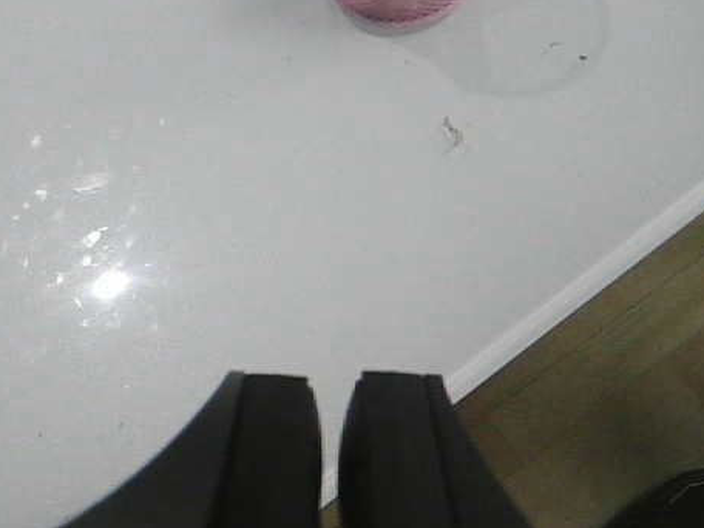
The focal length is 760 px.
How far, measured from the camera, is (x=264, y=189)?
36.8 cm

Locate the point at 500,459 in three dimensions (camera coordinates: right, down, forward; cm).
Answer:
(20.4, 26.8, 105.4)

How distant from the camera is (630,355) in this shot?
109.3 cm

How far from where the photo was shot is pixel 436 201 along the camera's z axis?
1.165 feet

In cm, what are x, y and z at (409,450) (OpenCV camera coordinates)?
(0.7, 2.3, 9.3)

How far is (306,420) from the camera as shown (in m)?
0.101

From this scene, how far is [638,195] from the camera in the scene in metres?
0.345

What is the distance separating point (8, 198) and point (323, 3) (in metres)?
0.194

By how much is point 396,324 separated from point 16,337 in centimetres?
17.6

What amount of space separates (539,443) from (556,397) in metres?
0.070

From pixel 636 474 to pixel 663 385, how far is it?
0.131 metres

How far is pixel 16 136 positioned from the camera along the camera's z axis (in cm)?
39.6

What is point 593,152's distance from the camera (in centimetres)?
35.7

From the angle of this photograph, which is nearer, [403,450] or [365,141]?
[403,450]

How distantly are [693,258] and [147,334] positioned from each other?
99.8 cm

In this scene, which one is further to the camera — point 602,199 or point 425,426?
point 602,199

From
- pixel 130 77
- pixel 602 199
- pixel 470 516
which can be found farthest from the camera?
pixel 130 77

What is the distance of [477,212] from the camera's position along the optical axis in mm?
351

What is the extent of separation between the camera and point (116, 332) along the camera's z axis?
0.345 m

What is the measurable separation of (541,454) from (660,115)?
774mm

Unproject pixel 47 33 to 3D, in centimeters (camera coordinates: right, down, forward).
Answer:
(-17.2, -13.0, 42.4)

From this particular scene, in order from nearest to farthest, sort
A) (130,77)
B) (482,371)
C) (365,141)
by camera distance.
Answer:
(482,371), (365,141), (130,77)

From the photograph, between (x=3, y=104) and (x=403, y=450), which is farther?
(x=3, y=104)
